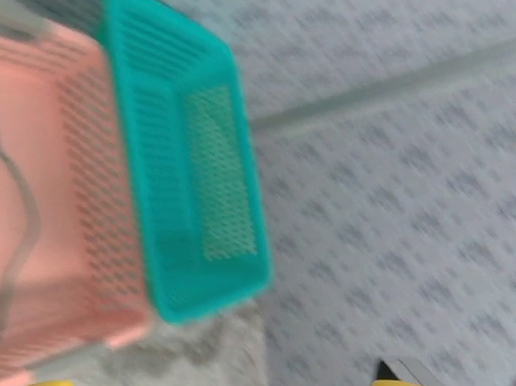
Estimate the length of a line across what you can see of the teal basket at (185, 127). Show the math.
Physical size ~ 36.1 cm
Opposite edges: (158, 0), (219, 309)
Apparent size = sqrt((219 - 158)**2 + (309 - 0)**2) = 315 px
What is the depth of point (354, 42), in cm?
66.8
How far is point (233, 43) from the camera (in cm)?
64.3
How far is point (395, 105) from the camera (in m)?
0.81
